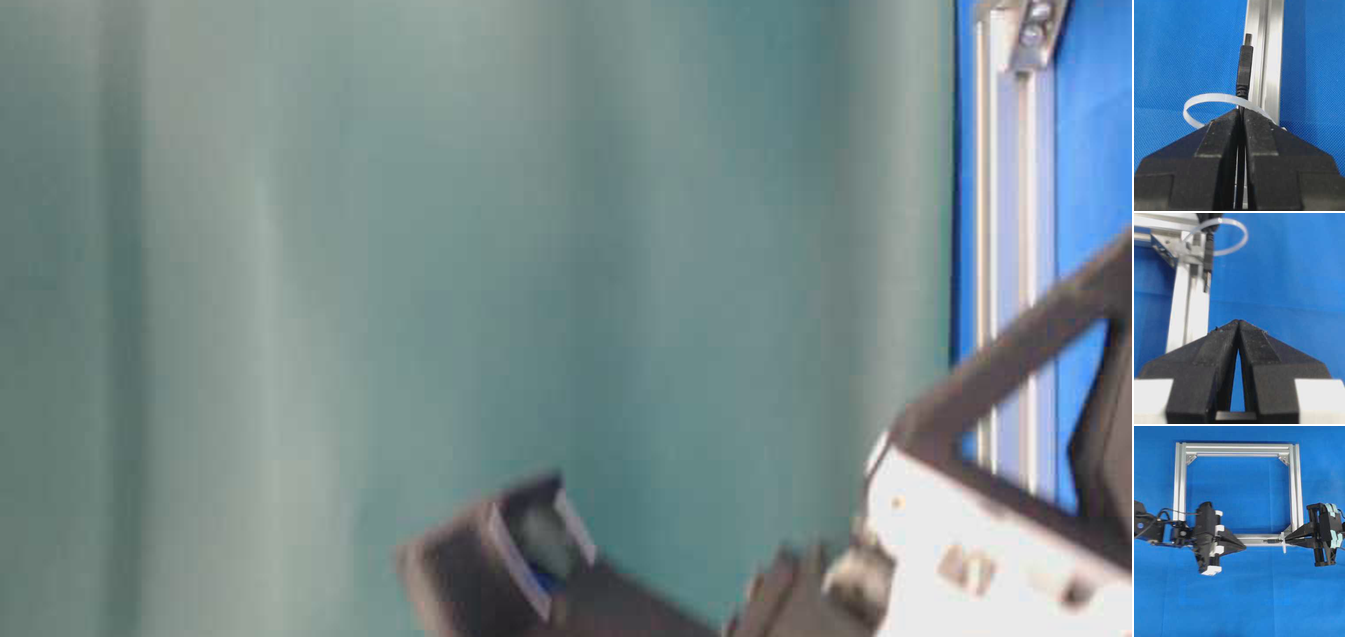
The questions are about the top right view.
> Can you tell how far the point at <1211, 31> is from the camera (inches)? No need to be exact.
Roughly 11 in from the viewpoint.
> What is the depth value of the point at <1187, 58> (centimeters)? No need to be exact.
26 cm.
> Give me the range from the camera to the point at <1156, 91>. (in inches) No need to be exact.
Depth: 10 in.
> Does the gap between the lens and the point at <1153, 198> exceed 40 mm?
Yes.
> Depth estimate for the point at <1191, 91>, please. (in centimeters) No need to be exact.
I'd say 24 cm.
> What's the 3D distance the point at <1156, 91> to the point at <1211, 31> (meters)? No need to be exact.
roughly 0.07 m
